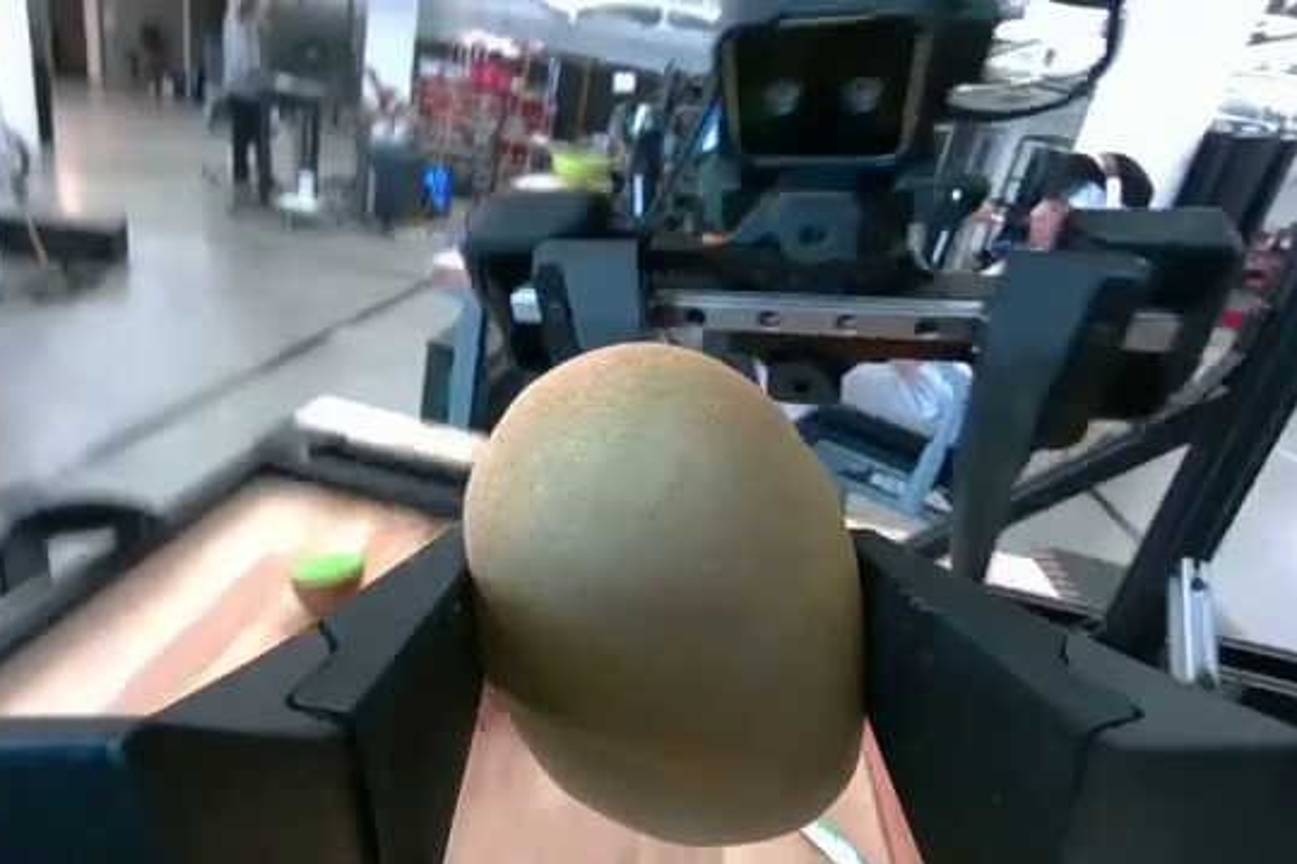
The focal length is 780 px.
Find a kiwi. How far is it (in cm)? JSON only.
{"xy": [665, 590], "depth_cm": 8.1}
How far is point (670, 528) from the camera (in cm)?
8.0
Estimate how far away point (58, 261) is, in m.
4.094
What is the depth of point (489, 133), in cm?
536.3
